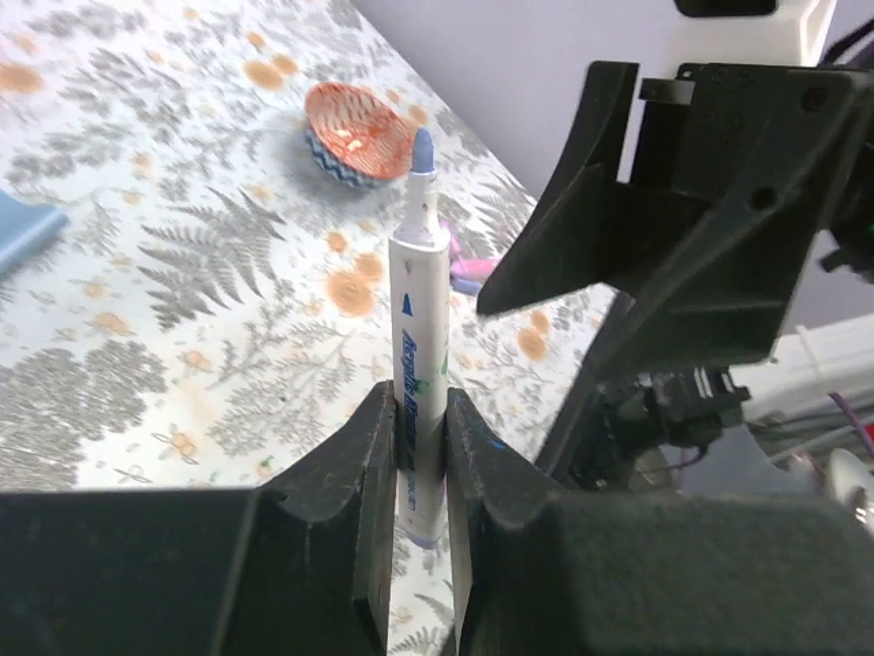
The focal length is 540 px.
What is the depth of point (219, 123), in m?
0.491
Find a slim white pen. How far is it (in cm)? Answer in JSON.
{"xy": [419, 242], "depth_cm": 10.4}
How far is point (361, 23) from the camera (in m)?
0.714
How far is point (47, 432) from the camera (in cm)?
30.7
